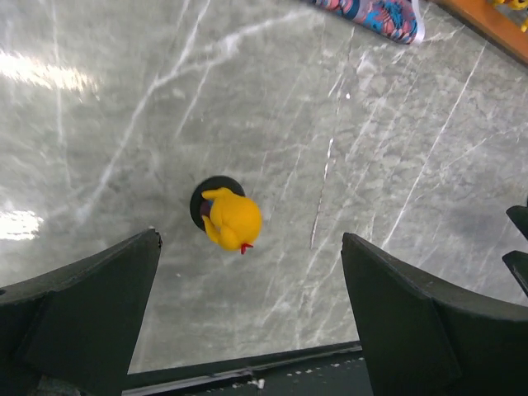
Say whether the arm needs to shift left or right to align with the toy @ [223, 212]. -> Left.
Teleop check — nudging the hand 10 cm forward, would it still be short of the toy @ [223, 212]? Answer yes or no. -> No.
